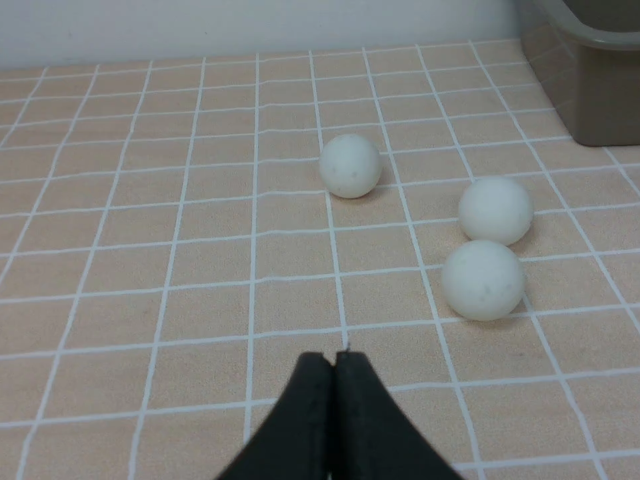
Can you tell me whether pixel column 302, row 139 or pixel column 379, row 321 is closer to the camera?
pixel column 379, row 321
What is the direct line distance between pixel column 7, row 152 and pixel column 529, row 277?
14 inches
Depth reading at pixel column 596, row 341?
12 inches
